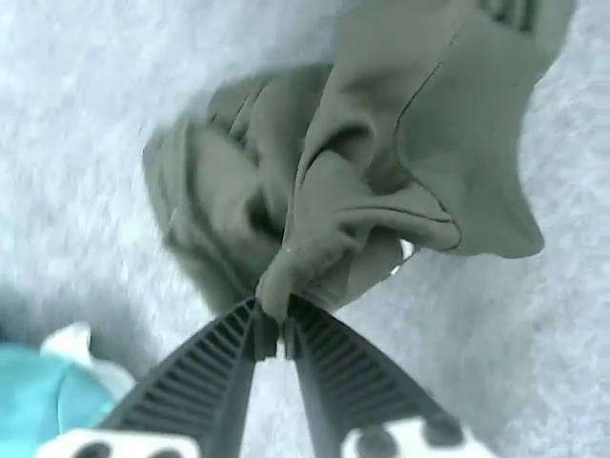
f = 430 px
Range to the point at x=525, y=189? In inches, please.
About 9in.
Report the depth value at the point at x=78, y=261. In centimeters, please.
About 26cm.
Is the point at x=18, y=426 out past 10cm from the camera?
Yes.
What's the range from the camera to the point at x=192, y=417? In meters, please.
About 0.08m.
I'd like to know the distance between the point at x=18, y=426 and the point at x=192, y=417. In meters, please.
About 0.17m.
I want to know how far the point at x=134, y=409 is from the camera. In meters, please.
About 0.08m.
